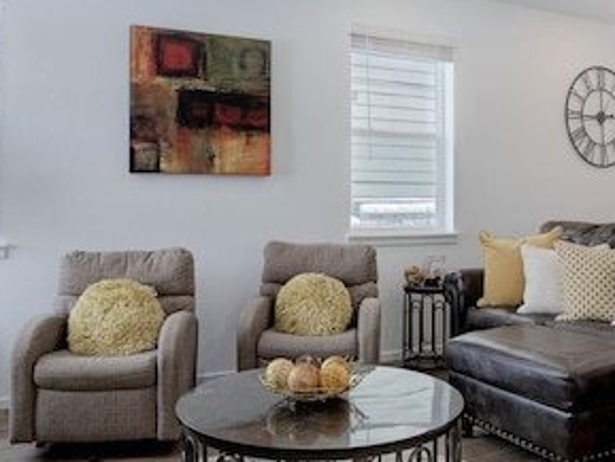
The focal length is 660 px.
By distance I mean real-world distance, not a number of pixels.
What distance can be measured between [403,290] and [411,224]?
529 millimetres

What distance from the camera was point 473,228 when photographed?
494 cm

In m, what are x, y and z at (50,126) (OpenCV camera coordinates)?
(-1.43, -0.59, 3.85)

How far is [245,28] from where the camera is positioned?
166 inches

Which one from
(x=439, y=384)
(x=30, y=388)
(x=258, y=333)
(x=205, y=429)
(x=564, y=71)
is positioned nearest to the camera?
(x=205, y=429)

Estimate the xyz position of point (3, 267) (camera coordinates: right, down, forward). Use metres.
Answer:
(-1.64, 0.19, 3.80)

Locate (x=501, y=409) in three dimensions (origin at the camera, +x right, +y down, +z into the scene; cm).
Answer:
(88, 80, 290)

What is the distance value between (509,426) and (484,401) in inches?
7.4

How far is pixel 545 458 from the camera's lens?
8.84ft

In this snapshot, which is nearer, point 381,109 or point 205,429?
point 205,429

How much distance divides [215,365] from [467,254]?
6.69 ft

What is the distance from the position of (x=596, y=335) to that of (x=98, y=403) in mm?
2360

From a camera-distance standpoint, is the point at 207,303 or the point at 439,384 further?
the point at 207,303

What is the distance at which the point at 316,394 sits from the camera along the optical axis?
2.06 meters

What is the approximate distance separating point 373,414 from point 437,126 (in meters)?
3.24

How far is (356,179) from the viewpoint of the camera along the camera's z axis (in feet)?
15.1

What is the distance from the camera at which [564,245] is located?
3.71 m

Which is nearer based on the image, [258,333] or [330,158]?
[258,333]

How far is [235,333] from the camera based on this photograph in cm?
426

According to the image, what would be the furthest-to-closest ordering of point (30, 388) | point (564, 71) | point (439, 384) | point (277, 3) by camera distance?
1. point (564, 71)
2. point (277, 3)
3. point (30, 388)
4. point (439, 384)

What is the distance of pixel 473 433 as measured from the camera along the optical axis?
3252mm

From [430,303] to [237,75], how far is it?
6.75 feet

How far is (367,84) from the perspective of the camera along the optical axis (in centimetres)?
461
